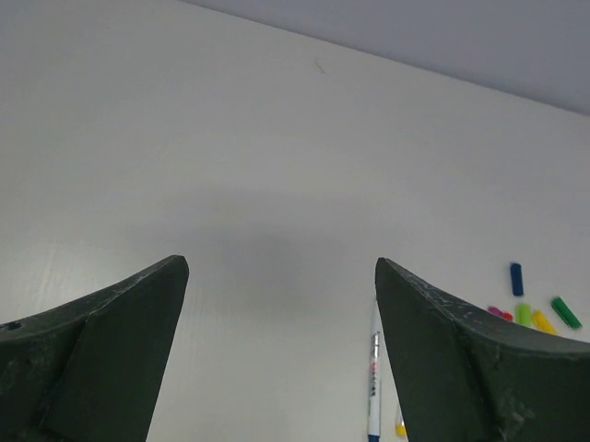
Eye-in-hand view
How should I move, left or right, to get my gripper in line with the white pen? right
